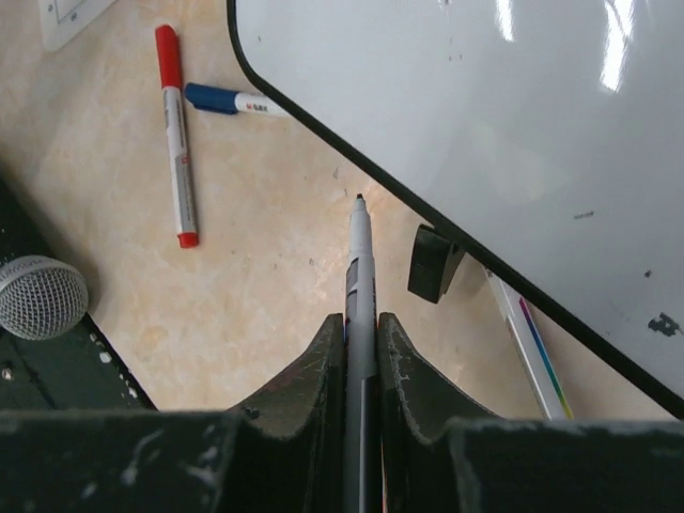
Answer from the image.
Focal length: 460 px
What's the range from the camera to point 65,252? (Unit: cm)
Estimated at 34.4 cm.
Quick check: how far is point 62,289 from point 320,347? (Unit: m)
Straight line: 0.252 m.
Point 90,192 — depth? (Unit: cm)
Its depth is about 33.5 cm.
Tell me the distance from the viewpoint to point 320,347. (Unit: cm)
Its depth is about 10.7 cm.
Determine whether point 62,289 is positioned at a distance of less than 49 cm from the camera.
Yes
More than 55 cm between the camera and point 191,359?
No
